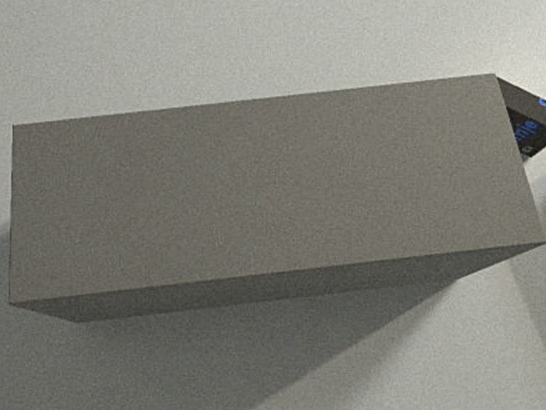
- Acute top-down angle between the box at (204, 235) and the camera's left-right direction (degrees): 8°
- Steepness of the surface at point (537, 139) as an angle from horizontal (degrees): 90°
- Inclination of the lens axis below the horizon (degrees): 72°
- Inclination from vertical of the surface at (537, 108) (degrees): 90°
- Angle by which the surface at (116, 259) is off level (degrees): 0°
